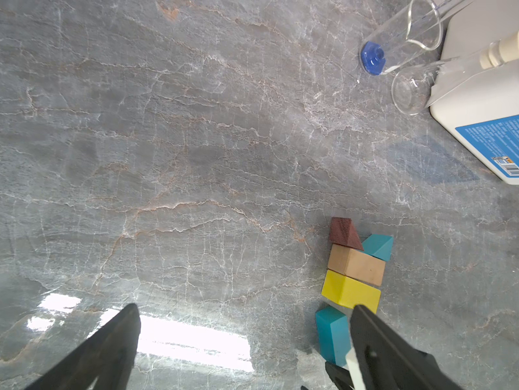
Looking from the bottom of the picture upward, is the maroon triangle seen earlier than the yellow bar near (348, 294)?
no
Which edge of the photo, right or left, is the maroon triangle nearer to?
right
Working up from the photo's lower edge, would the yellow bar near (348, 294) be met later than the maroon triangle?
no
